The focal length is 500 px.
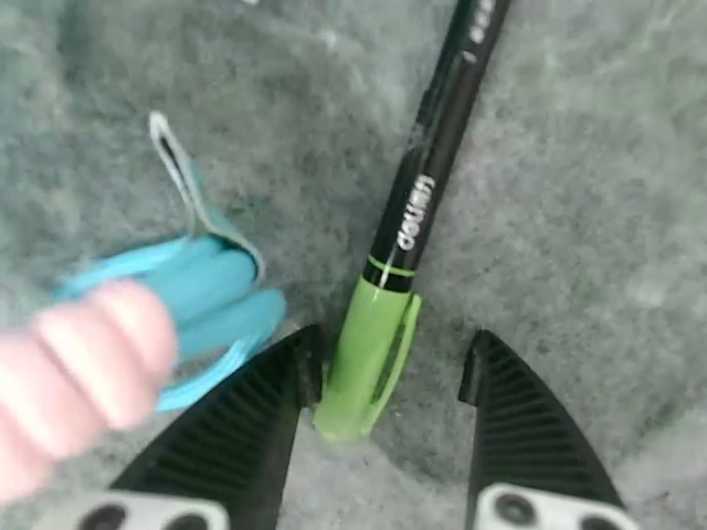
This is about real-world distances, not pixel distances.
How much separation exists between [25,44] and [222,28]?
0.041 metres

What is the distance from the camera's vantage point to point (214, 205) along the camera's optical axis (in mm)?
111

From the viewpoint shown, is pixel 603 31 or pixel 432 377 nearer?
pixel 603 31

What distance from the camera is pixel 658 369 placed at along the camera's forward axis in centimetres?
12.3

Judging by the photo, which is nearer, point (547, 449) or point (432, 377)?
point (547, 449)

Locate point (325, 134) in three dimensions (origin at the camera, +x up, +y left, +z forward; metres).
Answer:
(0.028, 0.008, 0.107)

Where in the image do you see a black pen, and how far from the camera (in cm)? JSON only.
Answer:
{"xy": [425, 199], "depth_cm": 10.5}

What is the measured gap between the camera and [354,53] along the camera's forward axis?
0.337ft

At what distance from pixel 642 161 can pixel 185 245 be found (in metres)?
0.102

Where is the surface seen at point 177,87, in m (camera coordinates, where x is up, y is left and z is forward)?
(0.037, 0.039, 0.104)

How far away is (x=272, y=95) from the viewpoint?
4.12 inches

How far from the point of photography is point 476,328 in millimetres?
120

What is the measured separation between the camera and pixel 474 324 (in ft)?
0.391

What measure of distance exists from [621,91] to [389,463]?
103mm

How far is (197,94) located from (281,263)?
0.040 m

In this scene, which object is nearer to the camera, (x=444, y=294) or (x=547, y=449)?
(x=547, y=449)

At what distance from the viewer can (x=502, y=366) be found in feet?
0.356

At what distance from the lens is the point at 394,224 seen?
0.349 feet
